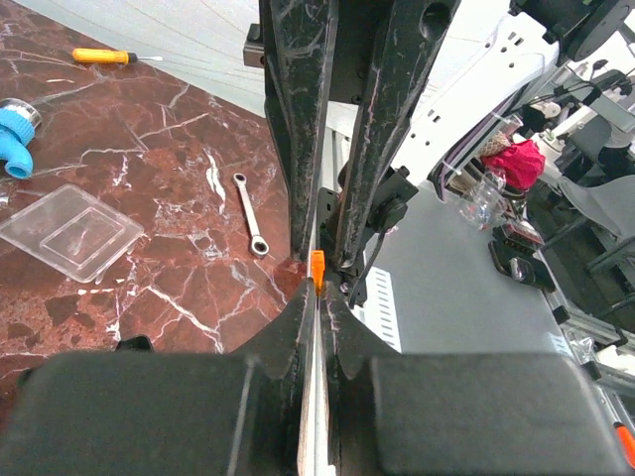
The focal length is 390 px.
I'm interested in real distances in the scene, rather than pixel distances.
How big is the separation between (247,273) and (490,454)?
1.362ft

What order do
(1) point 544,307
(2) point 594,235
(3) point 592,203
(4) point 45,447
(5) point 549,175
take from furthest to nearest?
(2) point 594,235
(3) point 592,203
(5) point 549,175
(1) point 544,307
(4) point 45,447

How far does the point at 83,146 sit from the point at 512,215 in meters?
0.81

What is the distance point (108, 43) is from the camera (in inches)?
23.45

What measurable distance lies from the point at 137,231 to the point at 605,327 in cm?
80.2

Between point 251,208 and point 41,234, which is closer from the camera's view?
point 41,234

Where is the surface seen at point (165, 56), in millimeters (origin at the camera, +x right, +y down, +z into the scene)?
(-244, -292, 613)

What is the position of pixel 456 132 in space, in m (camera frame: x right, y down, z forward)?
(0.145, -0.112, 0.404)

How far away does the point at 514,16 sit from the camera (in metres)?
0.38

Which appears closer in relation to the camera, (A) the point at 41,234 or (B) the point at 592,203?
(A) the point at 41,234

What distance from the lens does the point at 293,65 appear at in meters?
0.11

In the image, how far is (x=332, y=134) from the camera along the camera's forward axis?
740 mm

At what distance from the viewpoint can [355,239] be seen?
128mm

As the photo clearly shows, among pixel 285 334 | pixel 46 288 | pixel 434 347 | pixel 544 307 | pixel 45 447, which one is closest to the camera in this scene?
pixel 45 447

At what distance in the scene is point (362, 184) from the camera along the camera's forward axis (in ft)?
0.40

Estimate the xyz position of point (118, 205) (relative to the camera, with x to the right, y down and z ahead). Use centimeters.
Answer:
(-21.2, -3.5, 41.0)

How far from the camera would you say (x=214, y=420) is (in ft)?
0.10

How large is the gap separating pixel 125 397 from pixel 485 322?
2.038 feet

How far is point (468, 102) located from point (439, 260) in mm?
293

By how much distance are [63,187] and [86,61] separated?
271mm

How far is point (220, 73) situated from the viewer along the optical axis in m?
0.64

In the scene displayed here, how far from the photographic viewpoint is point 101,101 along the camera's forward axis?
1.633 feet

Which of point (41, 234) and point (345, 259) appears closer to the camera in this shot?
point (345, 259)
